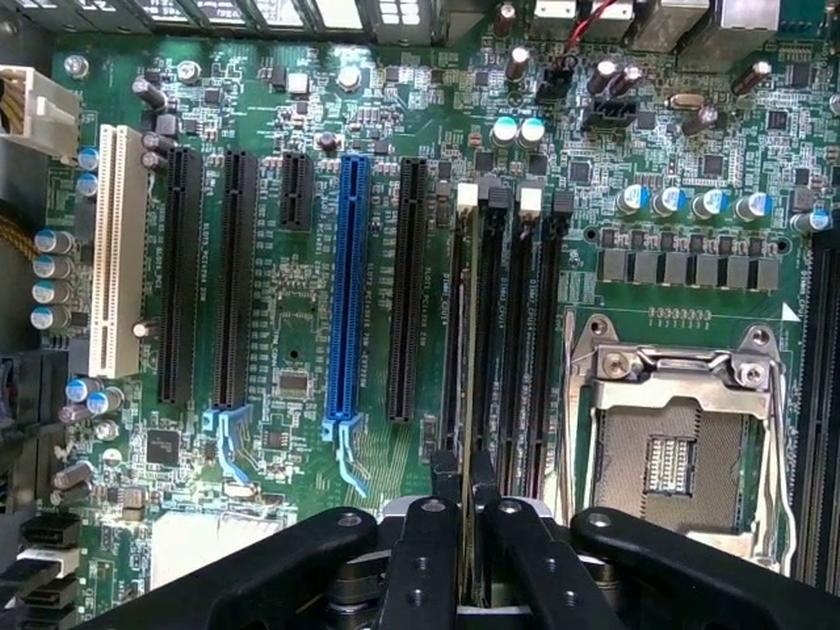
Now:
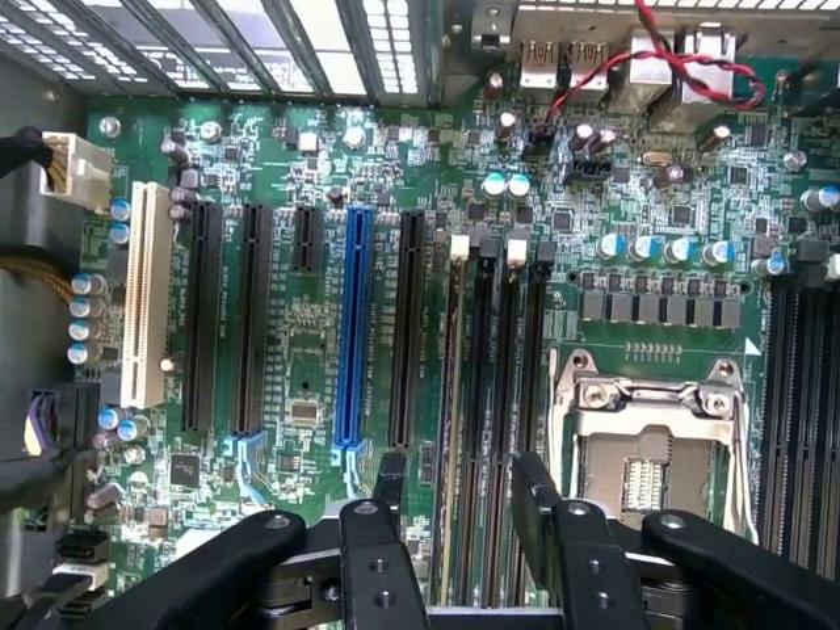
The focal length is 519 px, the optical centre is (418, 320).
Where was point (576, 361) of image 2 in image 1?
[594, 327]
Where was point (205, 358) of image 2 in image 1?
[183, 324]
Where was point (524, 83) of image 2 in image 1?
[539, 12]
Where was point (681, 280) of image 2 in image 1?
[712, 237]
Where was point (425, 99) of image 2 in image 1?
[428, 33]
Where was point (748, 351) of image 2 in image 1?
[786, 316]
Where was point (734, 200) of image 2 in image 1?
[772, 148]
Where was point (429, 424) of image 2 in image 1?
[432, 397]
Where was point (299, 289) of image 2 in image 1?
[288, 247]
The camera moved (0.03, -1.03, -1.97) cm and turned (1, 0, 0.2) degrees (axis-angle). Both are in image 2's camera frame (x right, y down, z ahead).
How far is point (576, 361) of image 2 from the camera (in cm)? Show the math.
Same point in image 1: (594, 327)
Lens distortion: small
Corrected for the turn = (594, 327) rotated by (-1, 0, -0.2) degrees = (594, 335)
Disparity in y = 335 - 361 = -26 px
Pixels from centre = 335 - 320 = 15 px
Depth = (focal length * move down - pixels from centre * move ahead) / disparity = (519 * (-1.03) - 15 * (-1.97)) / (-26) = (-534.57 - (-29.55)) / (-26) = -505.02 / (-26) = 19.4 cm
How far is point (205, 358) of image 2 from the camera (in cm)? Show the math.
Same point in image 1: (183, 324)
Lens distortion: small
Corrected for the turn = (183, 324) rotated by (-1, 0, -0.2) degrees = (183, 334)
Disparity in y = 334 - 358 = -24 px
Pixels from centre = 334 - 320 = 14 px
Depth = (focal length * move down - pixels from centre * move ahead) / disparity = (519 * (-1.03) - 14 * (-1.97)) / (-24) = (-534.57 - (-27.58)) / (-24) = -506.99 / (-24) = 21.1 cm
